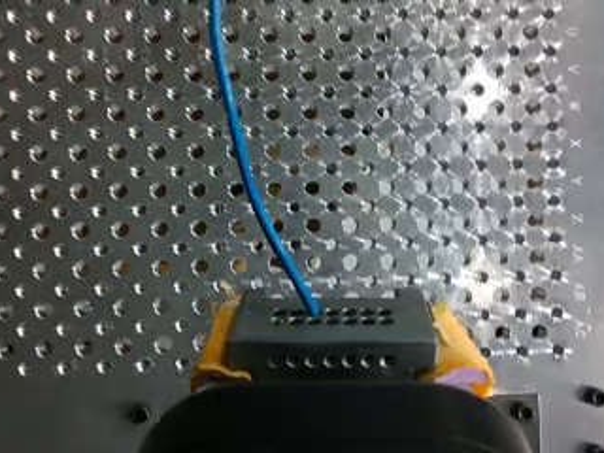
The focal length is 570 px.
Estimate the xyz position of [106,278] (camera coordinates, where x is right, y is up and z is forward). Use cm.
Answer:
(-10.1, -2.7, 29.8)

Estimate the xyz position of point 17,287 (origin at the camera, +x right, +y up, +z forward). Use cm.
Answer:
(-14.6, -3.2, 29.8)

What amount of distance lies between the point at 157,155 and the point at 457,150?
16.0cm

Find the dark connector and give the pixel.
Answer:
(331, 319)

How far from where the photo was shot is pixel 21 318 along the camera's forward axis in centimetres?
29.7

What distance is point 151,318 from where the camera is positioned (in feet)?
0.98

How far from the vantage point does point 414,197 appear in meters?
0.30

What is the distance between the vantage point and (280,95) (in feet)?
0.99

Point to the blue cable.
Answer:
[244, 161]

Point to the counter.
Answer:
(61, 189)

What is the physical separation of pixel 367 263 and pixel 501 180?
85mm

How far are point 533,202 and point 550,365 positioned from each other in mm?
88

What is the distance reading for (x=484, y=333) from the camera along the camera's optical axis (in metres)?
0.30

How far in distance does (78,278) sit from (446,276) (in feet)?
0.63

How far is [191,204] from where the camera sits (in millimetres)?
300

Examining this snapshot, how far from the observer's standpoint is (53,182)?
0.30 metres

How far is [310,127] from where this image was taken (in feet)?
0.99
